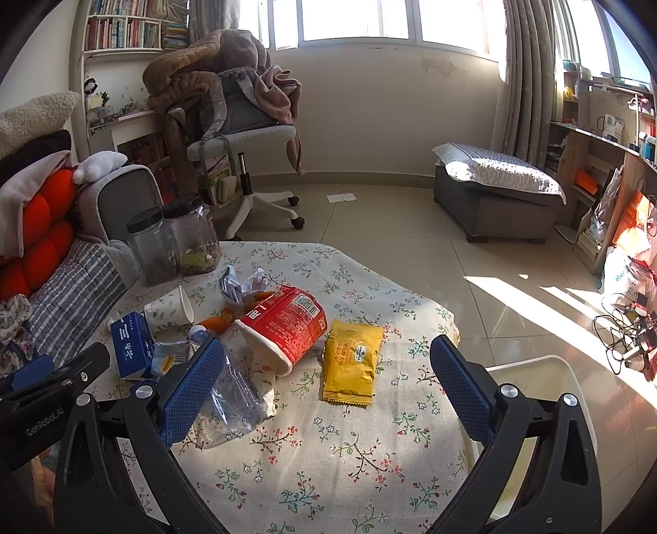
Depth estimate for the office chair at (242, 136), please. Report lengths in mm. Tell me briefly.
From the lens, the office chair at (242, 136) is about 861mm away.
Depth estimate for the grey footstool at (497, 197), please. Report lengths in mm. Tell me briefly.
From the lens, the grey footstool at (497, 197) is about 894mm away.
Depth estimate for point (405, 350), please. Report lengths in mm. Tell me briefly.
From the lens, point (405, 350) is about 319mm away.
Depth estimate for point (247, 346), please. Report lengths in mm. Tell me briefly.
From the lens, point (247, 346) is about 352mm away.
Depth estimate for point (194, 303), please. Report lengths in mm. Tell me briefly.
From the lens, point (194, 303) is about 434mm away.
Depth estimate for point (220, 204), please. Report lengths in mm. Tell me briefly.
From the lens, point (220, 204) is about 1648mm away.
